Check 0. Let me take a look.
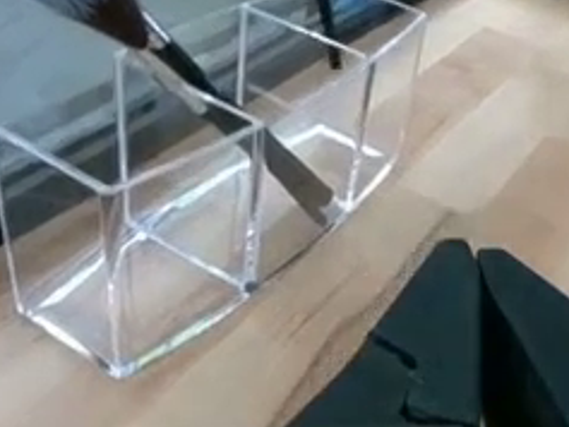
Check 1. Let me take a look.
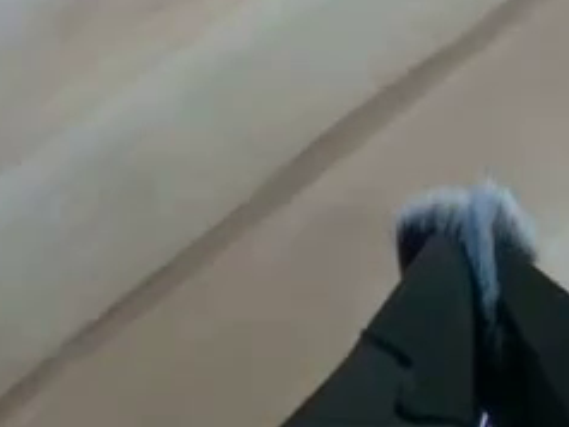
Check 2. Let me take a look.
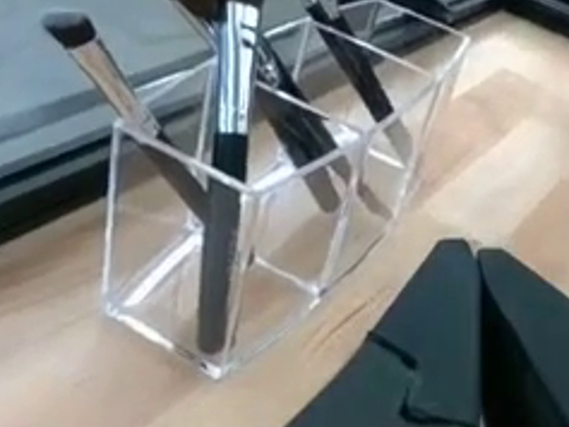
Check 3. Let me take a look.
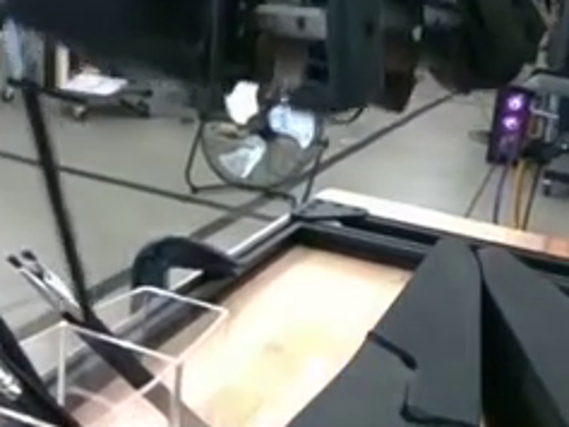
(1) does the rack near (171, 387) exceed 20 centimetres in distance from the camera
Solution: Yes.
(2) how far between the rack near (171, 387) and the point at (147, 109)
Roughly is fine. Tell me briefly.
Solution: Approximately 396 centimetres.
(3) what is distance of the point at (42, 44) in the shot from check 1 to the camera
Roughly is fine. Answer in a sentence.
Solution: I'd estimate 19 centimetres.
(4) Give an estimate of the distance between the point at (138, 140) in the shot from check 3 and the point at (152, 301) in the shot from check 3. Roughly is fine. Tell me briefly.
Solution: Straight line: 340 centimetres.
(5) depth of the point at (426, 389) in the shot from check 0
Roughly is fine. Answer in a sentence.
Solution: It's about 7 centimetres away.
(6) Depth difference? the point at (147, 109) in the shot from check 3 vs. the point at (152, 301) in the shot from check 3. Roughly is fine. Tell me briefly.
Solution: About 370 centimetres.
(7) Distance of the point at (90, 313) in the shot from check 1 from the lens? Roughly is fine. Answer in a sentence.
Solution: The depth is 18 centimetres.
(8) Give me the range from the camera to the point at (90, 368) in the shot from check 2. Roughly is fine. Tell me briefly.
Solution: Estimated at 27 centimetres.
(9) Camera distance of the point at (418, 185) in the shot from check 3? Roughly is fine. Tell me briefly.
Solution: 363 centimetres from the camera.
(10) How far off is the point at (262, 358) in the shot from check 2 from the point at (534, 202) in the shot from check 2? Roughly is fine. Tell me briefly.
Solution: Around 19 centimetres.
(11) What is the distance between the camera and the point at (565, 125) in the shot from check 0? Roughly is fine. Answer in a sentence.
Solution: I'd estimate 42 centimetres.
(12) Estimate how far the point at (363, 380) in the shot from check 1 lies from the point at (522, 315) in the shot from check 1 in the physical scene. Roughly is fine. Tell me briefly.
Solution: 2 centimetres or so.
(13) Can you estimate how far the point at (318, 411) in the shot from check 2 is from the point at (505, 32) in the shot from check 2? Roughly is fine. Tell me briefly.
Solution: Close to 57 centimetres.
